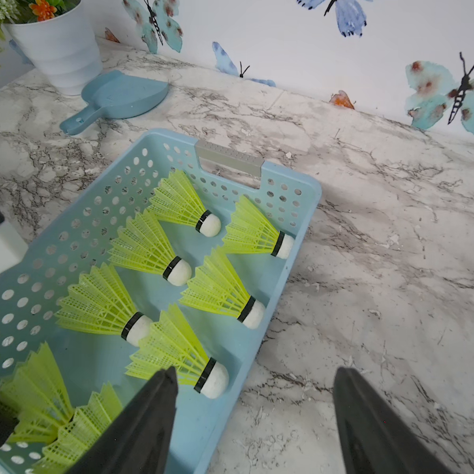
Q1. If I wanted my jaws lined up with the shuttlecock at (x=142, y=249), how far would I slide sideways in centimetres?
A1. 11.1 centimeters to the left

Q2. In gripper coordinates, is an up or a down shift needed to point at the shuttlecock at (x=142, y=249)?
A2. down

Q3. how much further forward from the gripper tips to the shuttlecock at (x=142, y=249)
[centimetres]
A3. 17.4 centimeters

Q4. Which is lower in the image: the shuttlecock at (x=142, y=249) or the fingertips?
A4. the fingertips

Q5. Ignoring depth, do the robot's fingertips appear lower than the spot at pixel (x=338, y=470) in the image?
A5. no

